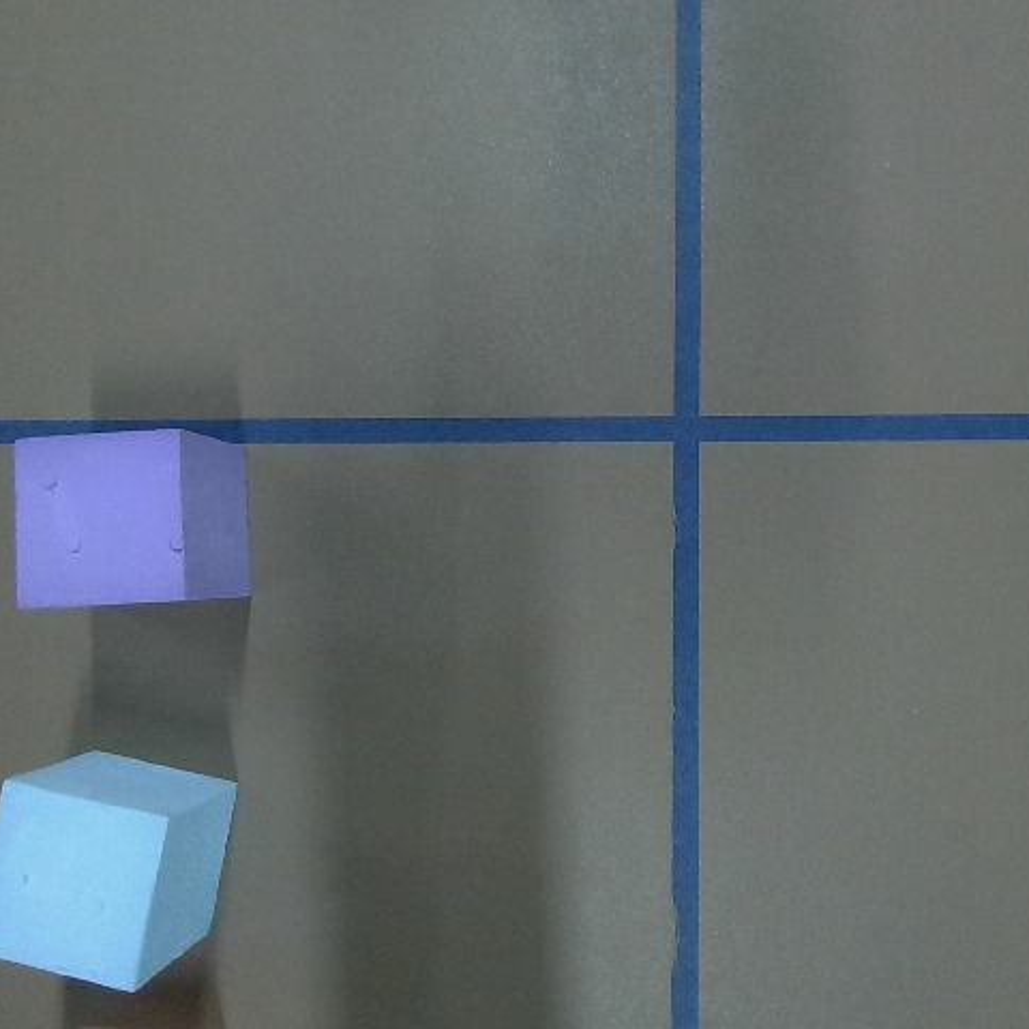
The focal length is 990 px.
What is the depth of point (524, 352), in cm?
39.8
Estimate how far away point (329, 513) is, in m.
0.400
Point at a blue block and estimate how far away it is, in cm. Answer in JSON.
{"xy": [106, 852], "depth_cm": 33.6}
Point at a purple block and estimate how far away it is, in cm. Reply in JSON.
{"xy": [129, 515], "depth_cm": 34.4}
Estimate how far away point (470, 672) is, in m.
0.392
